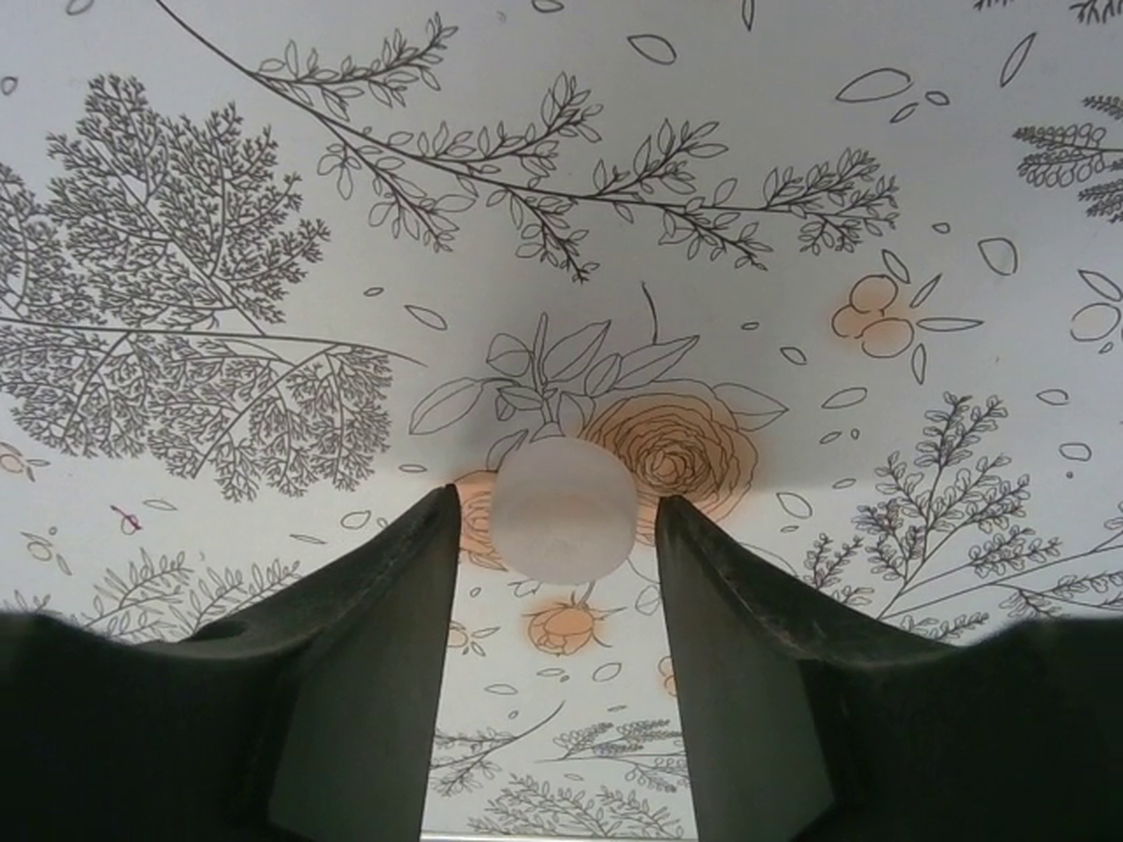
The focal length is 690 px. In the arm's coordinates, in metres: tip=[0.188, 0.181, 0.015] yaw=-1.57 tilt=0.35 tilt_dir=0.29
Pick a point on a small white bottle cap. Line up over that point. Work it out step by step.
Small white bottle cap: pixel (564, 499)
Spot straight below the gripper: (556, 506)
Gap right in the image: about 0.003 m
Gap up in the image: about 0.012 m
Image right, in the arm's axes = (cos(yaw), sin(yaw)) = (cos(-1.57), sin(-1.57)) = (0.001, -1.000)
Image up, in the arm's axes = (-sin(yaw), cos(yaw)) = (1.000, 0.001)
Move = gap right * image right + gap up * image up = 0.003 * (0.001, -1.000) + 0.012 * (1.000, 0.001) = (0.012, -0.003) m
Target = tip + move = (0.188, 0.181) + (0.012, -0.003) = (0.200, 0.178) m
Length of the move = sqrt(0.012^2 + (-0.003)^2) = 0.012 m
Lined up before moving (within 0.02 m)? 0.012 < 0.02, so yes
